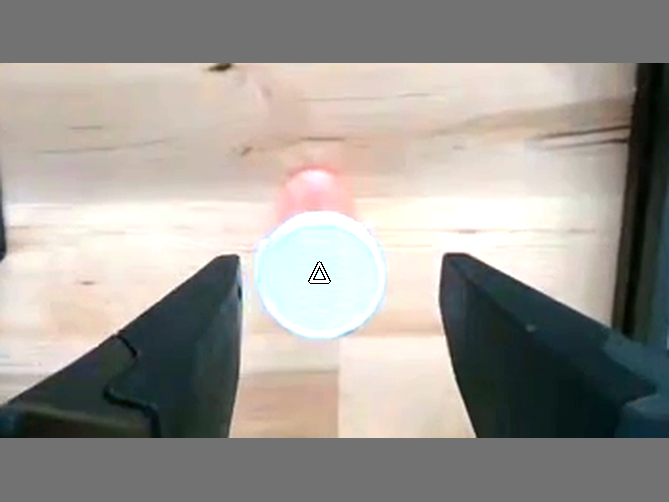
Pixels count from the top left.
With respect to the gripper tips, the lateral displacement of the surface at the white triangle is 0.005m left.
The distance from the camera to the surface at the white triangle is 0.124m.
